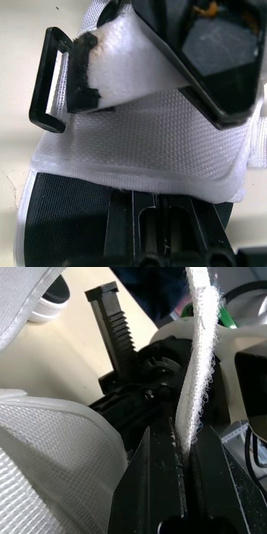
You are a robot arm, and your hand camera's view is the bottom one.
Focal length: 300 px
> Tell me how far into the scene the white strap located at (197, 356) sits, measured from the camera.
The camera is 8 centimetres from the white strap located at (197, 356).
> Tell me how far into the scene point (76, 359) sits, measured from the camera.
The camera is 27 centimetres from point (76, 359).
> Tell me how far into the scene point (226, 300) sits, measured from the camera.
The camera is 18 centimetres from point (226, 300).
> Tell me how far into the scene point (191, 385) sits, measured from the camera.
The camera is 8 centimetres from point (191, 385).
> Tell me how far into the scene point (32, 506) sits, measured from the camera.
The camera is 7 centimetres from point (32, 506).
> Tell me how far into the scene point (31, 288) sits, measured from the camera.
The camera is 11 centimetres from point (31, 288).
